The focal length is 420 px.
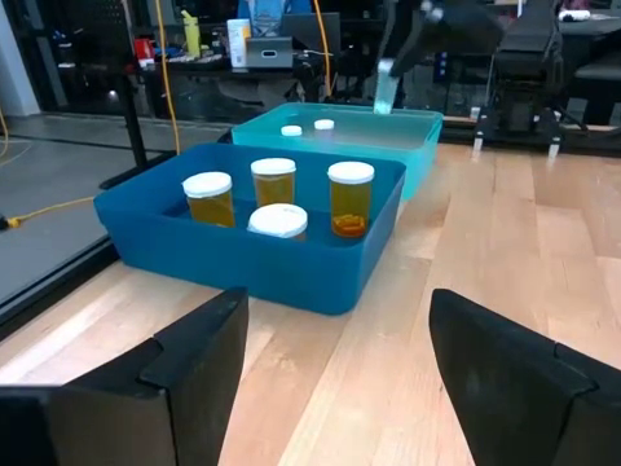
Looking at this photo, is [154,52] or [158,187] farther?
[154,52]

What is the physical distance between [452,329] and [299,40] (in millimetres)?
1943

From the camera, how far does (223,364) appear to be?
84 mm

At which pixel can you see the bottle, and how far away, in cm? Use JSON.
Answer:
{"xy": [384, 88], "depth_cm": 52.0}

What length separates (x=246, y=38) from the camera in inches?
69.72

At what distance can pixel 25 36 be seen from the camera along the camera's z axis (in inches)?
139.98

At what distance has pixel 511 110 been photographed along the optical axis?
0.647m

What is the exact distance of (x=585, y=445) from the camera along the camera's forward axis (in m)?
0.055

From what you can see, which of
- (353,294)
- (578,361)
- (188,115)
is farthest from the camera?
(188,115)

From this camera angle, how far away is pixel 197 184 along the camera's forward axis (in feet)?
1.284

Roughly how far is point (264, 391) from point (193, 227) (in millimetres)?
138

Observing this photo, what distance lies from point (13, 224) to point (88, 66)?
922mm

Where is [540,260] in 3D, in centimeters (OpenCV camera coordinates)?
(21.3, 2.6, 39.0)

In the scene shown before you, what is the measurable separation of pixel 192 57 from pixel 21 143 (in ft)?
7.823

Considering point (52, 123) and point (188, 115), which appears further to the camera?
point (52, 123)

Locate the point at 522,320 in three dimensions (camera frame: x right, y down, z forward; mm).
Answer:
(161, 67, 320)

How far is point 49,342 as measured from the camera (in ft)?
1.014

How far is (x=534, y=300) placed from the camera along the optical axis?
0.340 metres
